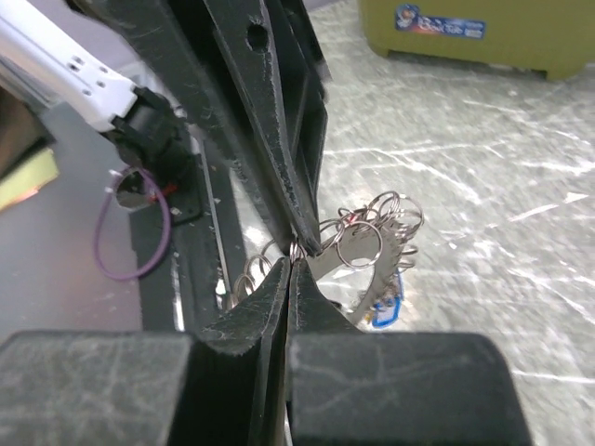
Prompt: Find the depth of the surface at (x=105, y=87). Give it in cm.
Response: 42.0 centimeters

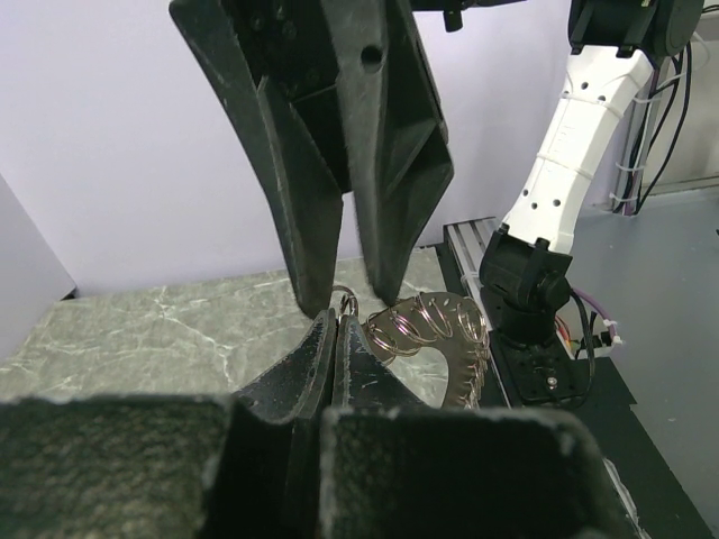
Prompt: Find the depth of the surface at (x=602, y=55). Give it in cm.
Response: 39.8 centimeters

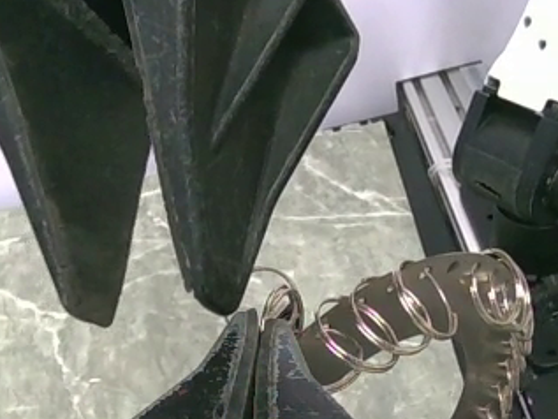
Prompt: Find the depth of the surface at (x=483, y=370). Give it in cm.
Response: 18.2 centimeters

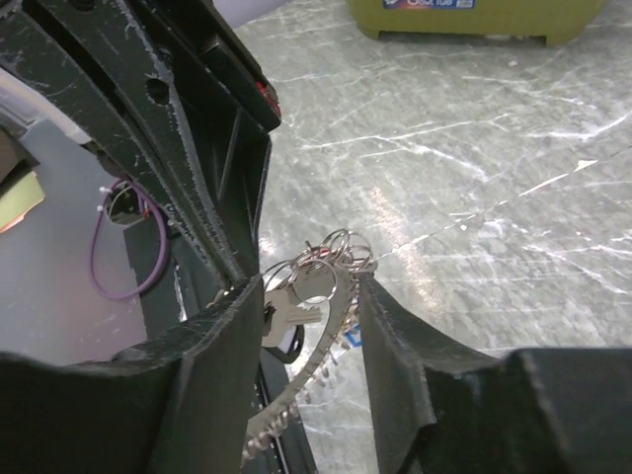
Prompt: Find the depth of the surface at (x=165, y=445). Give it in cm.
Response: 6.3 centimeters

